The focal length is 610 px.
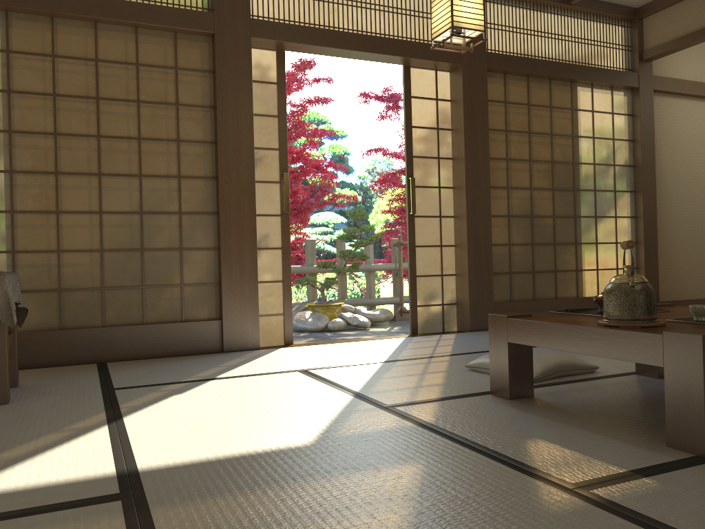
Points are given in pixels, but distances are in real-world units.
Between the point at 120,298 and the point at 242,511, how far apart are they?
9.60 feet

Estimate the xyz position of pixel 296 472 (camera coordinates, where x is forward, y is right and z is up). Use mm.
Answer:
(1709, -157, -583)

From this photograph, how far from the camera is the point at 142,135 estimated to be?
13.5 feet

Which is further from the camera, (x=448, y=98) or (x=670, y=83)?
(x=670, y=83)

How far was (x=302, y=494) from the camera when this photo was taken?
1.54m

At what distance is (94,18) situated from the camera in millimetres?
3958

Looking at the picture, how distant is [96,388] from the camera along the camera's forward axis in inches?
119

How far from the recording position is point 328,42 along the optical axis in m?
4.59

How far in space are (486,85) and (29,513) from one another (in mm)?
4671

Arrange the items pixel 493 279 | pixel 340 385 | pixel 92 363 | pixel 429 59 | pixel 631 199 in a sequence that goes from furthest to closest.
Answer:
pixel 631 199 → pixel 493 279 → pixel 429 59 → pixel 92 363 → pixel 340 385

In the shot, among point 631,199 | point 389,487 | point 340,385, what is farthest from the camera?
point 631,199

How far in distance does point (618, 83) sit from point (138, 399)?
5.19 m

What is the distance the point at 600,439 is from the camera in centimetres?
194

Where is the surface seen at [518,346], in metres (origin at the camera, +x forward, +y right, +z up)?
(2.55, 0.69, -0.34)

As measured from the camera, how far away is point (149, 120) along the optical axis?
4145 mm

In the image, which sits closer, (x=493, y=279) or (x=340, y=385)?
(x=340, y=385)

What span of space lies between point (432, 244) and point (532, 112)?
1.55m

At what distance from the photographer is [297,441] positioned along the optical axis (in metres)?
2.01

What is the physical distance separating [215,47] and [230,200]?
3.48ft

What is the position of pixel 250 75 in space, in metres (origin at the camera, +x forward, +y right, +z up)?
(4.34, -0.73, 1.34)

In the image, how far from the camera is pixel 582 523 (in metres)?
1.33

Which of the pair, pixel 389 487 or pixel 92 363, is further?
pixel 92 363

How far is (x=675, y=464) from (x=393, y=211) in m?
8.17
